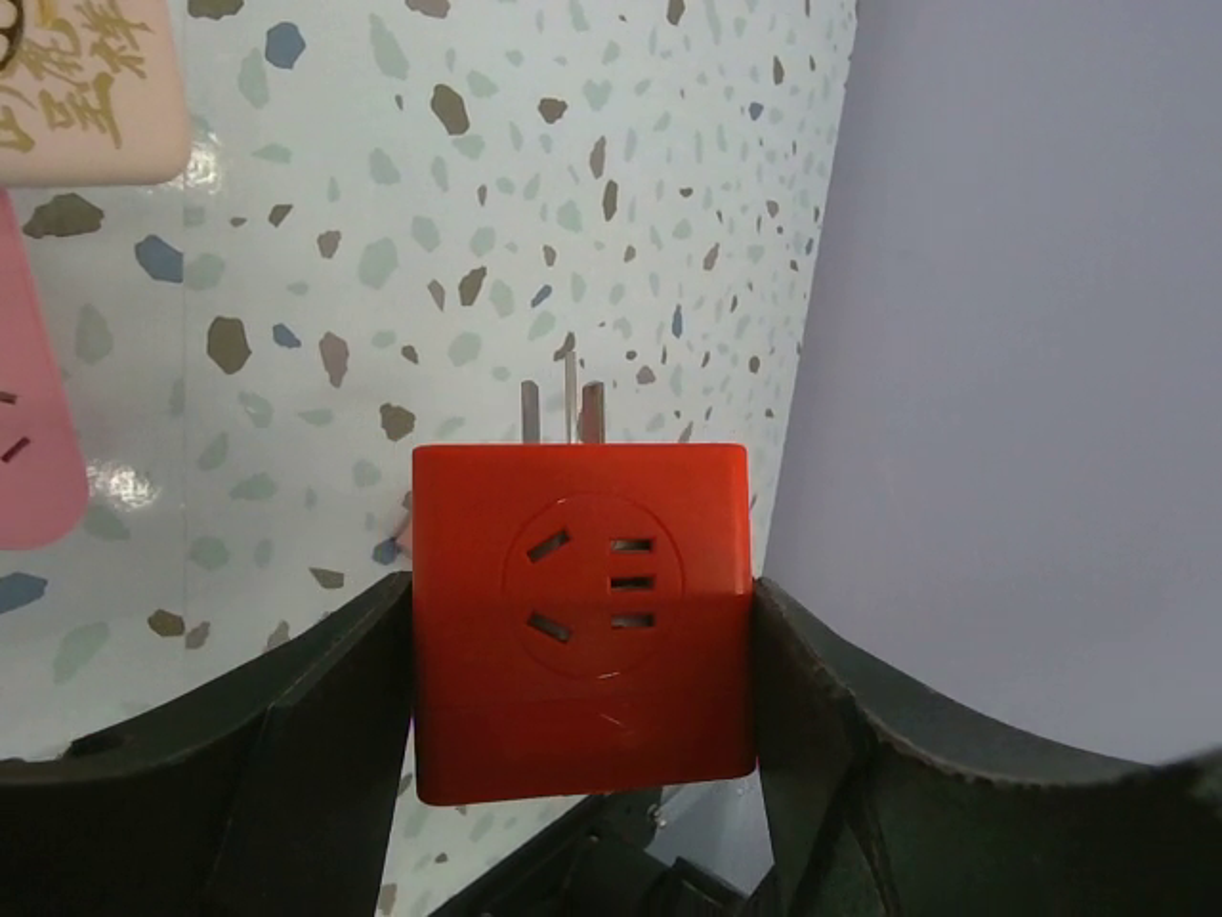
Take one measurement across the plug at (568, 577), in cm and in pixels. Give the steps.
Real span: about 5.7 cm
Endpoints: (415, 581), (751, 574)
Span in the image = sqrt((751 - 415)^2 + (581 - 574)^2) = 336 px
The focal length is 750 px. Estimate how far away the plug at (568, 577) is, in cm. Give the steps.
Depth = focal length * real span / span in the image = 750 * 5.7 / 336 = 12.7 cm
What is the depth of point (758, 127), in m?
0.50
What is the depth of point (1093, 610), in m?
0.57
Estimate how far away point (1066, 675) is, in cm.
58.8
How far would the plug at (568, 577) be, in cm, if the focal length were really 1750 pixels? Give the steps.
Depth = focal length * real span / span in the image = 1750 * 5.7 / 336 = 29.7 cm
